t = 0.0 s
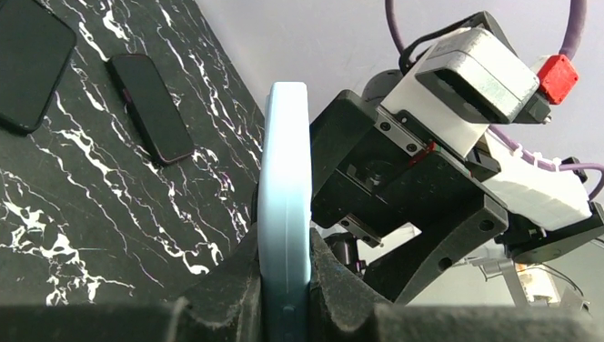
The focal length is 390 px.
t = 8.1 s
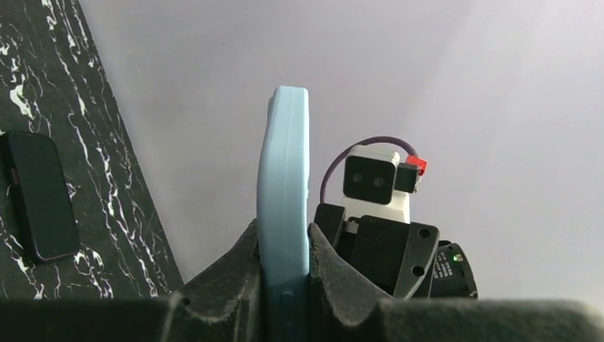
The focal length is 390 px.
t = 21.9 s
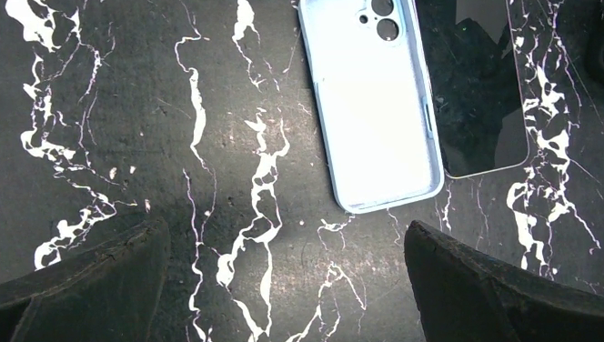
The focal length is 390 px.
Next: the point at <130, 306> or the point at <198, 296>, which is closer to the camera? The point at <130, 306>.
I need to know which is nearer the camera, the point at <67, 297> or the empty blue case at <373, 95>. The point at <67, 297>, I think.
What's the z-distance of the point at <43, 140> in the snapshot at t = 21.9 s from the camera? The depth is 9.0 inches.
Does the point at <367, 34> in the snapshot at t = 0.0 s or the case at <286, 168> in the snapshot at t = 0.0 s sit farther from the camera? The point at <367, 34> in the snapshot at t = 0.0 s is farther.
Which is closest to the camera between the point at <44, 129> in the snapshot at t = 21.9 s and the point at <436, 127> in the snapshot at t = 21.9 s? The point at <44, 129> in the snapshot at t = 21.9 s is the nearer one.
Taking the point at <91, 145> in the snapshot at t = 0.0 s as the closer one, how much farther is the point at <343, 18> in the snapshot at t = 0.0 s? My estimate is 11.5 inches.
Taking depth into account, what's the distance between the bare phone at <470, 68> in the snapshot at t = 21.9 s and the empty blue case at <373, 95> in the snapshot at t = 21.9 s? Estimated: 3.0 inches.
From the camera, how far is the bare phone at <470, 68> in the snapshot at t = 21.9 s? It's about 11.0 inches away.
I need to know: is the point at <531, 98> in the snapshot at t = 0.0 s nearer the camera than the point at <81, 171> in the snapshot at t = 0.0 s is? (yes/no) Yes
